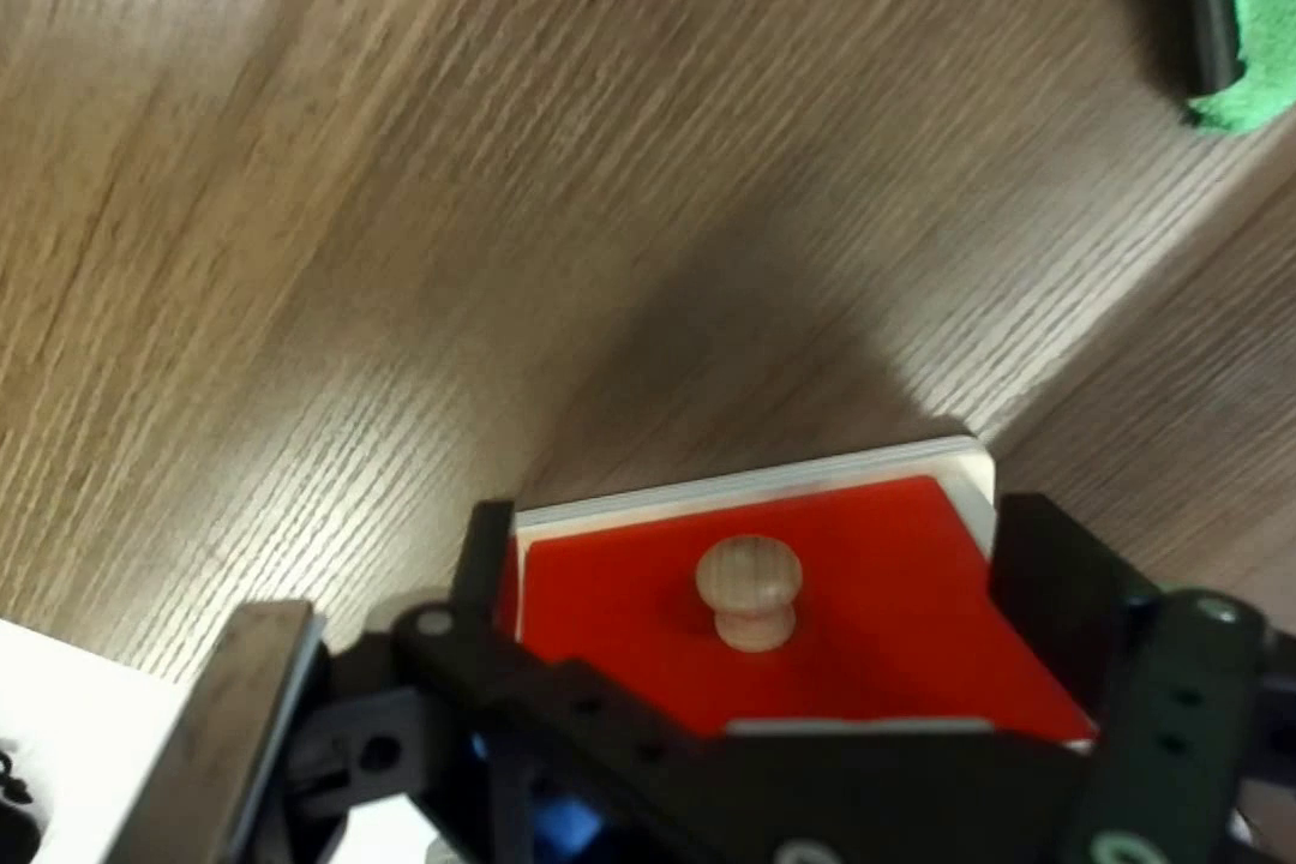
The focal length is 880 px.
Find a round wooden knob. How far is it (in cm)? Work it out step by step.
Position in the image: (751, 583)
Edge pixels: (748, 535), (748, 653)
Apparent span = 653 - 535 = 118 px
True span ≈ 2.8 cm
Distance = focal length * true span / apparent span = 880 * 2.8 / 118 = 20.9 cm
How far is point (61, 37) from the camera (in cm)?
19.1
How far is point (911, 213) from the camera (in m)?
0.213
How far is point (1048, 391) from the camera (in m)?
0.240
